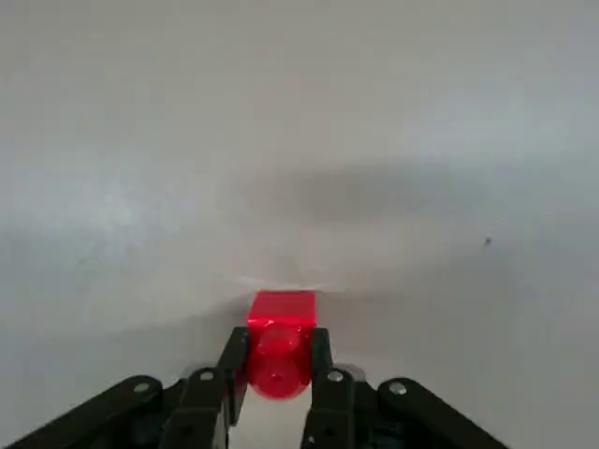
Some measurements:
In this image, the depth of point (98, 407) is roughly 94 mm.
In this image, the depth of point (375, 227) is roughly 193 mm.
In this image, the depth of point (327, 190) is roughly 190 mm.
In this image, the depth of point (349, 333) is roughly 196 mm.
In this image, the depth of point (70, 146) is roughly 182 mm.
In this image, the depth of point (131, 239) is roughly 187 mm.
